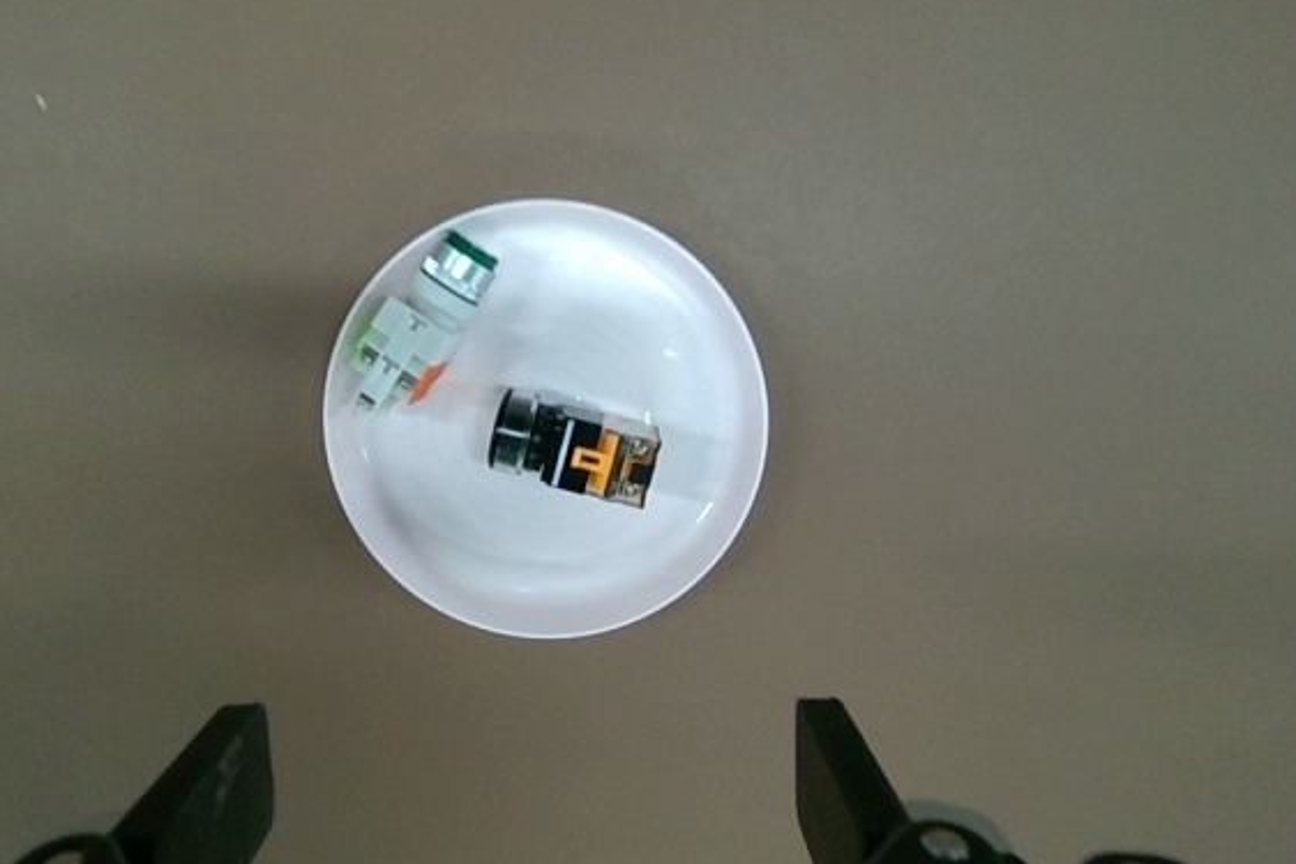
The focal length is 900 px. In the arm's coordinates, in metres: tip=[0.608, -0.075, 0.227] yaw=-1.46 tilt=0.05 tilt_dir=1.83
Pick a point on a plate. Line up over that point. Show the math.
Plate: at (540, 581)
Where the gripper would land: (581, 484)
Offset right in the image ≈ -0.020 m
Offset up in the image ≈ -0.051 m
Image right, in the arm's axes = (cos(yaw), sin(yaw)) = (cos(-1.46), sin(-1.46)) = (0.111, -0.994)
Image up, in the arm's axes = (-sin(yaw), cos(yaw)) = (0.994, 0.111)
Move = offset right · image right + offset up · image up = -0.020 · (0.111, -0.994) + (-0.051) · (0.994, 0.111) = (-0.053, 0.014) m
Target = tip + move = (0.608, -0.075) + (-0.053, 0.014) = (0.555, -0.061) m
Length of the move = √((-0.053)² + 0.014²) = 0.055 m
Lined up before moving (within 0.02 m)? 0.055 ≥ 0.02, so no
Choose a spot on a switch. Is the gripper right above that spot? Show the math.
Switch: at (575, 450)
Where the gripper would land: (581, 484)
Offset right in the image ≈ -0.001 m
Offset up in the image ≈ 0.014 m
Image right, in the arm's axes = (cos(yaw), sin(yaw)) = (cos(-1.46), sin(-1.46)) = (0.111, -0.994)
Image up, in the arm's axes = (-sin(yaw), cos(yaw)) = (0.994, 0.111)
Move = offset right · image right + offset up · image up = -0.001 · (0.111, -0.994) + 0.014 · (0.994, 0.111) = (0.014, 0.003) m
Target = tip + move = (0.608, -0.075) + (0.014, 0.003) = (0.622, -0.072) m
Length of the move = √(0.014² + 0.003²) = 0.014 m
Lined up (within 0.02 m)? 0.014 < 0.02, so yes
